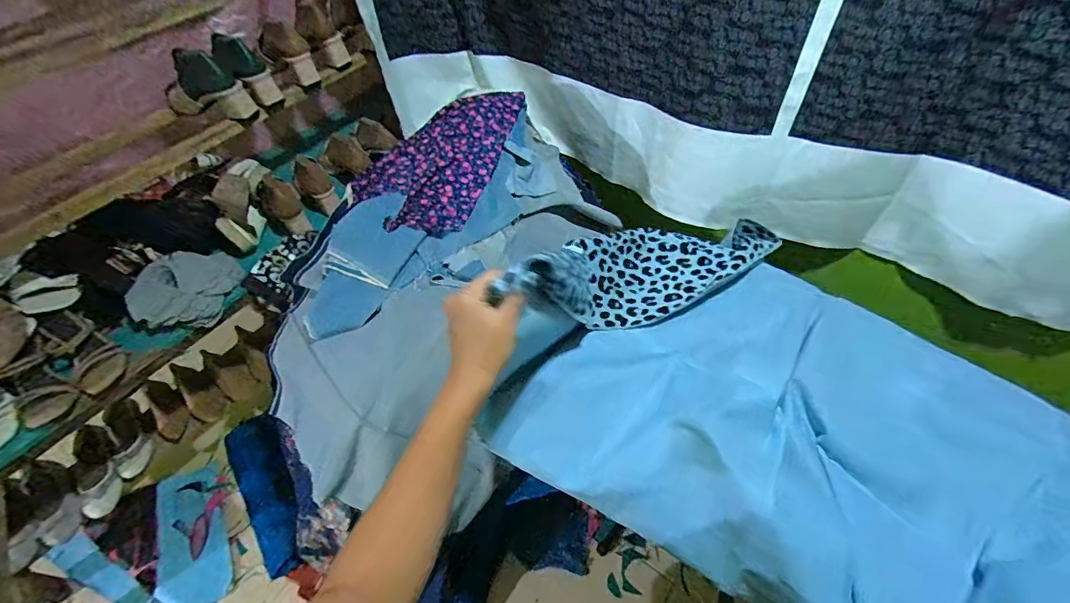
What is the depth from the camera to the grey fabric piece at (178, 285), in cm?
96.2
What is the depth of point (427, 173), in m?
0.888
